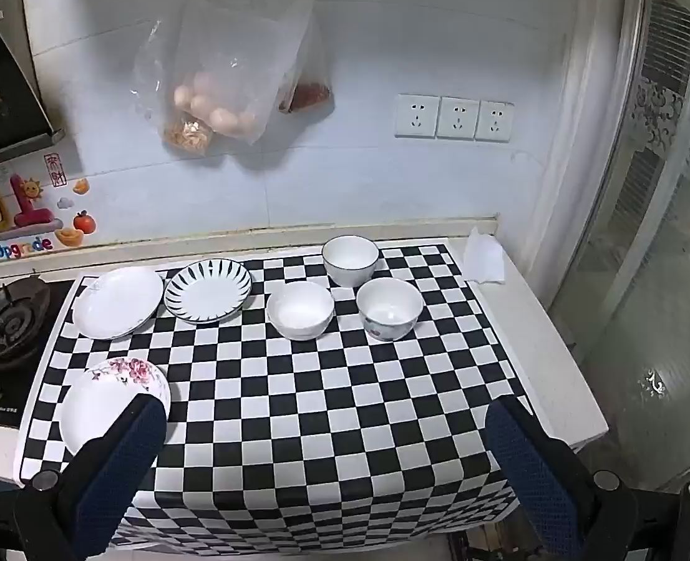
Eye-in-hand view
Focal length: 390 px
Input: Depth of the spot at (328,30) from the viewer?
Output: about 22.4 inches
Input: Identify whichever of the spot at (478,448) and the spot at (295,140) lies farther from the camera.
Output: the spot at (295,140)
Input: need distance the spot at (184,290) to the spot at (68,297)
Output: about 11.1 inches
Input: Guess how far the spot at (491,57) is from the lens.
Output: about 24.6 inches
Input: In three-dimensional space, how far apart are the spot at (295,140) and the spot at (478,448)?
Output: about 24.6 inches
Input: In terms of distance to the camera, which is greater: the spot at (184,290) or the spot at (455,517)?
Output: the spot at (184,290)
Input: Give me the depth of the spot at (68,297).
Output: about 27.1 inches
